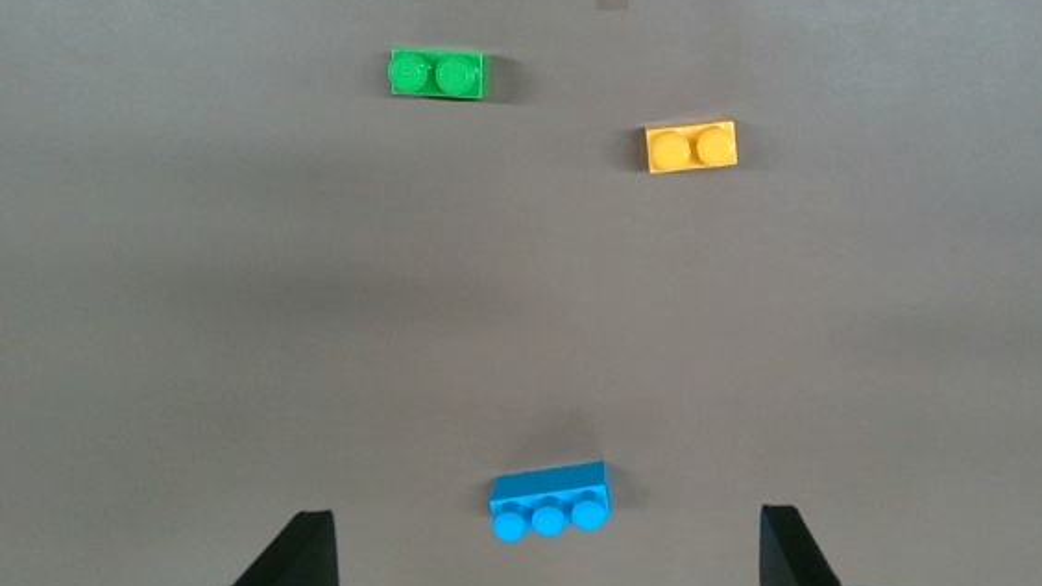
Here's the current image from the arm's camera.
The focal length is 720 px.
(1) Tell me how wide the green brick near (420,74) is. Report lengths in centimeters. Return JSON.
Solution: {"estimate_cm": 3.1}
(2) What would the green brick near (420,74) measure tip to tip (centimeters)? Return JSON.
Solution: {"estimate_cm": 6.4}
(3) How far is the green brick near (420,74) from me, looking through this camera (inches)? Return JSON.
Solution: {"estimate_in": 18.8}
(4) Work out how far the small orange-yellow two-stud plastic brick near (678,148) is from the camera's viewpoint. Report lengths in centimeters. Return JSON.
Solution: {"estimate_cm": 49.6}
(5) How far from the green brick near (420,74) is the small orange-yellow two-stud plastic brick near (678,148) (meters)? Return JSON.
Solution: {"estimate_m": 0.182}
